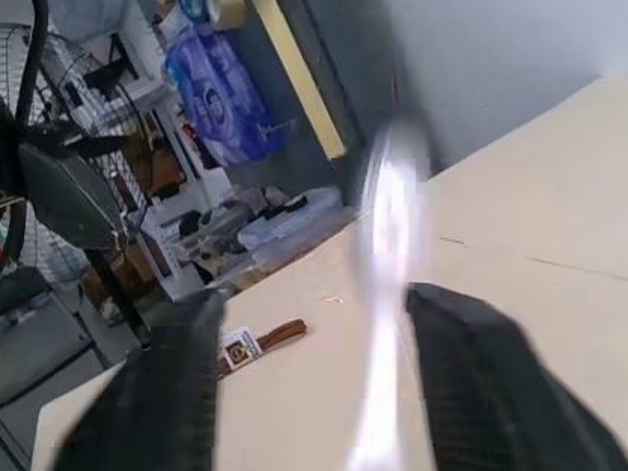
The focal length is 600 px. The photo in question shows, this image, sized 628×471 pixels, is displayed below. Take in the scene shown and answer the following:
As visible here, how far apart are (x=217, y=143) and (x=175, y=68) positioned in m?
0.168

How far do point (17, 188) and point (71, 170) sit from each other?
24 millimetres

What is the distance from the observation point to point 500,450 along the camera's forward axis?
6.3 centimetres

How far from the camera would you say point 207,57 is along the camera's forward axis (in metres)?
1.120

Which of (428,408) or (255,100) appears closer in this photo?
(428,408)

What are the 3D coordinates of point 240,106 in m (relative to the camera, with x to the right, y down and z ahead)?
(-0.142, -0.247, 1.154)

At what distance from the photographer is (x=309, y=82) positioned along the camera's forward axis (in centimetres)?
98.4

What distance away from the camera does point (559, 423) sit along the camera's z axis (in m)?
0.063

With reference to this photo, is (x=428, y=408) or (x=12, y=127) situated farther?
(x=12, y=127)

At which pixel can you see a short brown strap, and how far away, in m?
(267, 340), 0.485 m

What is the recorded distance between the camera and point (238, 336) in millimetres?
513

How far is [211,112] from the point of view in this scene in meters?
1.201

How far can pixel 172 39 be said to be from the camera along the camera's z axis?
1.157 meters

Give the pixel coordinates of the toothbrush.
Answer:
(381, 370)

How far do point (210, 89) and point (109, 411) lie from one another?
1144 mm

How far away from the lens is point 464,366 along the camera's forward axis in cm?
7.3

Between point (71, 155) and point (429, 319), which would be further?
point (71, 155)

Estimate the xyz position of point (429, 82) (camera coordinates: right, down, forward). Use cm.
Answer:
(18.2, -24.1, 96.4)
